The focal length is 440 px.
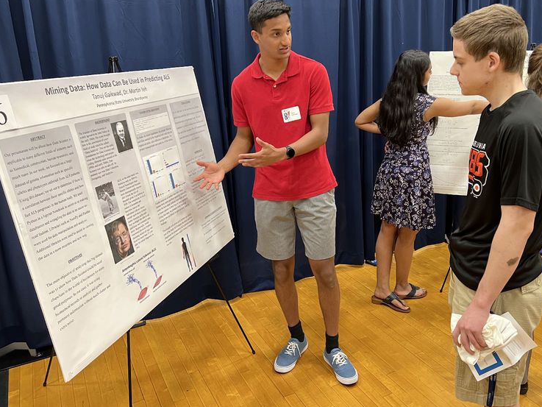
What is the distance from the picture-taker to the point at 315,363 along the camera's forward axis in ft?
7.21

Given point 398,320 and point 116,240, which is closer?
point 116,240

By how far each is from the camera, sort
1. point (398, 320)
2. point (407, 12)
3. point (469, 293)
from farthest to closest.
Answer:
1. point (407, 12)
2. point (398, 320)
3. point (469, 293)

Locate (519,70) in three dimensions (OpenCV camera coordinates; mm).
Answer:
(626, -335, 1118)

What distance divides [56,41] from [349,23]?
1.78 metres

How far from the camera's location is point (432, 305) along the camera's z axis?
268 cm

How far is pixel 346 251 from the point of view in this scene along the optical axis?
3.30 m

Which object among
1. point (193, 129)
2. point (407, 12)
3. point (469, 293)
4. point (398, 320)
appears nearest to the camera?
point (469, 293)

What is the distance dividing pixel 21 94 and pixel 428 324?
223cm

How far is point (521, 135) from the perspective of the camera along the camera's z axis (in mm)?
1029

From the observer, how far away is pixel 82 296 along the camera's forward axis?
1.44 m

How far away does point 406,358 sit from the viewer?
2195 millimetres

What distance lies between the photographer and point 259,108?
1.89 meters

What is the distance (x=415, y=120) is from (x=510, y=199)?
142 centimetres

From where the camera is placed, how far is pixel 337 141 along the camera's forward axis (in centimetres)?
308

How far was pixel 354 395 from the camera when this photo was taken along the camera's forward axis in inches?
77.7

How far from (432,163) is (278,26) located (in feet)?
5.50

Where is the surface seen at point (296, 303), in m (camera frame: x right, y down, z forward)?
(0.12, 0.50, 2.21)

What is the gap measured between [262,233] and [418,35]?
81.3 inches

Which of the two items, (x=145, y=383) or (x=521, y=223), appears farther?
(x=145, y=383)

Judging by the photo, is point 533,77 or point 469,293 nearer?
point 469,293

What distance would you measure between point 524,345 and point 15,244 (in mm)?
2281

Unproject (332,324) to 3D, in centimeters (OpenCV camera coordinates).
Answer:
(30, 58, 214)
